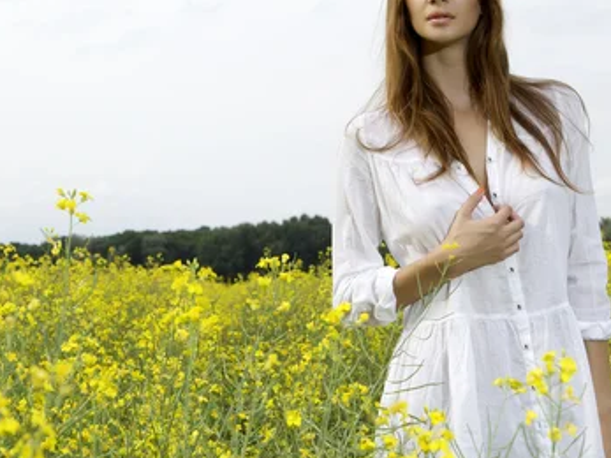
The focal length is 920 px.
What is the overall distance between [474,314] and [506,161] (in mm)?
371

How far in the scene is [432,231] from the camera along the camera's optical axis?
2106 millimetres

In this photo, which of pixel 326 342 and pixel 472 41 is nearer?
pixel 326 342

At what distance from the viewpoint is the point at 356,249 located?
7.17 ft

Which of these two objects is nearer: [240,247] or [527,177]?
[527,177]

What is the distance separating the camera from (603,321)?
2128 mm

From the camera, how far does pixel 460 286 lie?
2.06 meters

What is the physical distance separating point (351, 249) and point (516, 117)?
512 mm

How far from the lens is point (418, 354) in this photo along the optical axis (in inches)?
82.6

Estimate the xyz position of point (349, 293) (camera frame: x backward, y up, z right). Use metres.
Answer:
(-2.10, -0.15, 0.10)

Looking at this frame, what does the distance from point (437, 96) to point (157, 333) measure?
139 cm

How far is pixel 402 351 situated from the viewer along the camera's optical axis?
82.1 inches

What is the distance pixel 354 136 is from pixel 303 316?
2.78 meters

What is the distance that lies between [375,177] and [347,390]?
0.53 m

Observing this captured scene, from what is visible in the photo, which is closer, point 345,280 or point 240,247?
point 345,280

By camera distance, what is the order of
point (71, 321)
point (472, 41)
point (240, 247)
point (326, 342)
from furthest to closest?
point (240, 247), point (71, 321), point (472, 41), point (326, 342)

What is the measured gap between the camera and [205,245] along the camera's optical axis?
1519cm

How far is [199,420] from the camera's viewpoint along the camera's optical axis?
6.61ft

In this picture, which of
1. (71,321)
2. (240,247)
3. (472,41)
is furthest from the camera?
(240,247)

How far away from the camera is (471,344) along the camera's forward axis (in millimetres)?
2019

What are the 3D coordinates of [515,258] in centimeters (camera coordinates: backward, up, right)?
(-207, -6, 47)

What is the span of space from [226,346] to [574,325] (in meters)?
2.95

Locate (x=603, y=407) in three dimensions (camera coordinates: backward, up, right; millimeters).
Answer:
(-2066, -395, 657)
